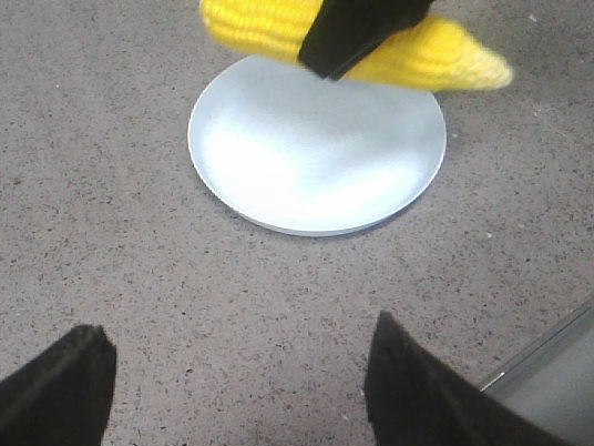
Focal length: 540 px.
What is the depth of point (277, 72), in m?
0.44
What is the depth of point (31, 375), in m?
0.09
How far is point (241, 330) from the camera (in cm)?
33.1
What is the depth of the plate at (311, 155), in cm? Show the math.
Real size ≈ 17.5 cm
Opposite edges: (188, 127), (432, 178)
Size in the image = √((432 - 188)² + (178 - 127)²) = 249 px
Depth = focal length · real size / size in the image = 540 · 17.5 / 249 = 38.0 cm
